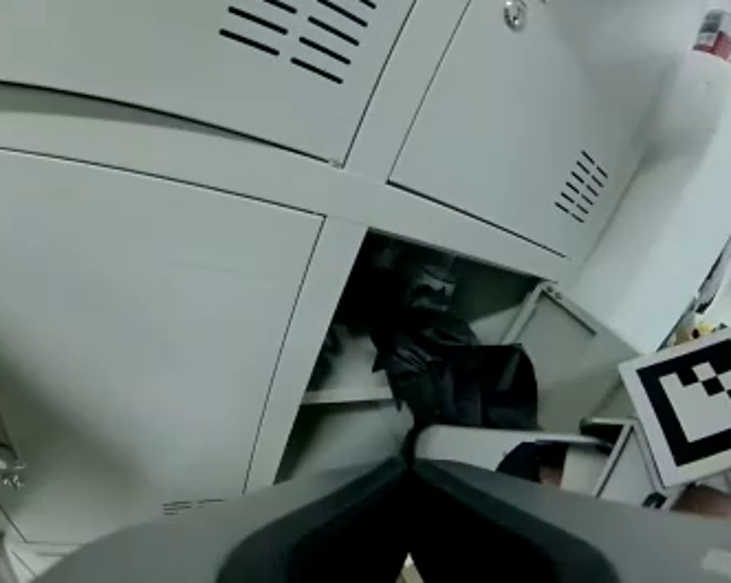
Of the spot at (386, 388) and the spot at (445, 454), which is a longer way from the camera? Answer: the spot at (386, 388)
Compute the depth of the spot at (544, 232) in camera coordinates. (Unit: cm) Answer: 28.7 cm
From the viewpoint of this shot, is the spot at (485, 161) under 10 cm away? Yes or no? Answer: no
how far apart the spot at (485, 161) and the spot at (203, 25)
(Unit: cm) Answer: 18.8 cm
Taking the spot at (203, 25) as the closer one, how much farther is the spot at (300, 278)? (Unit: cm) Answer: 9.3 cm
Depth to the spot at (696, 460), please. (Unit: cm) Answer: 8.0 cm
